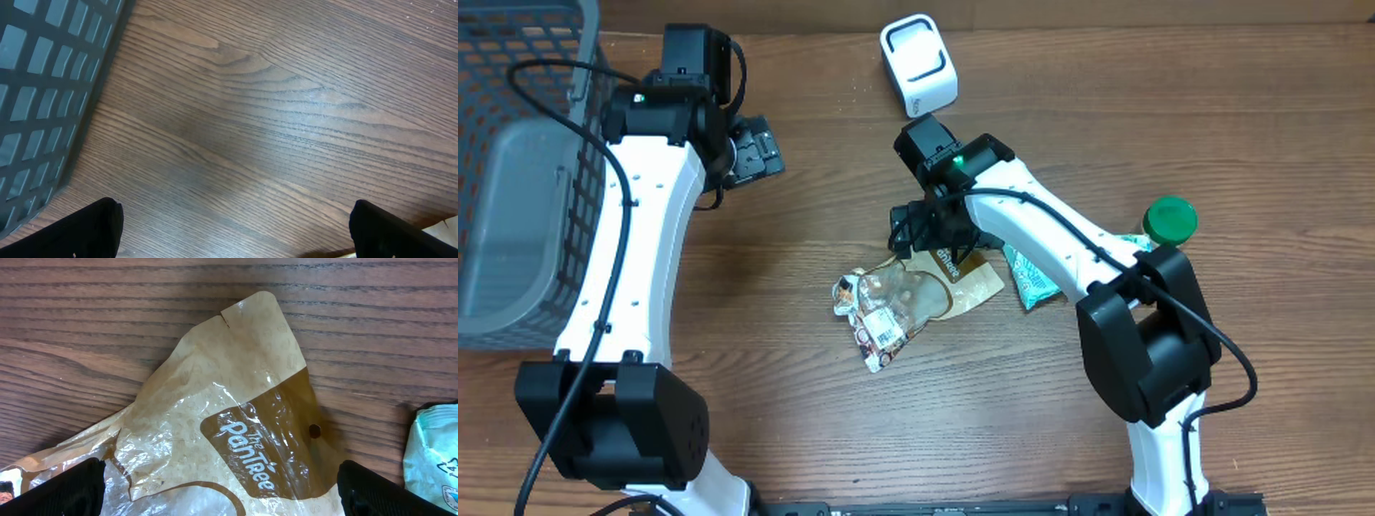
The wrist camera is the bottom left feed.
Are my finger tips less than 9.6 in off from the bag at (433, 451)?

Yep

